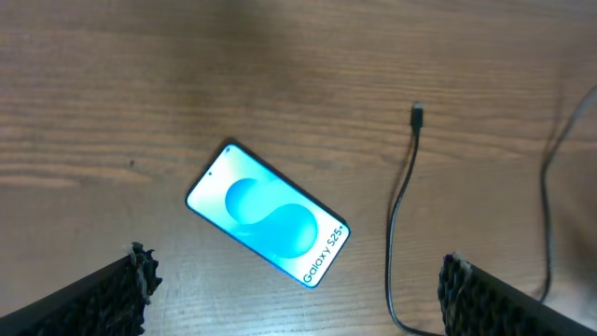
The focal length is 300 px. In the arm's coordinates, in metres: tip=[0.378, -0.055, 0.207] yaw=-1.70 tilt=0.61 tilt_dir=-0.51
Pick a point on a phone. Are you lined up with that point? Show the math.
Phone: pixel (243, 196)
Going straight down, the gripper lands at: (246, 224)
Error right in the picture: about -0.003 m
Error up in the picture: about 0.027 m
Picture right, in the arm's axes = (cos(yaw), sin(yaw)) = (cos(-1.70), sin(-1.70)) = (-0.129, -0.992)
Picture up, in the arm's axes = (-sin(yaw), cos(yaw)) = (0.992, -0.129)
Move = error right * picture right + error up * picture up = -0.003 * (-0.129, -0.992) + 0.027 * (0.992, -0.129) = (0.027, -0.001) m
Target = tip + move = (0.378, -0.055) + (0.027, -0.001) = (0.405, -0.056) m
Distance to move = sqrt(0.027^2 + (-0.001)^2) = 0.027 m
Lined up (within 0.02 m)? 0.027 >= 0.02, so no
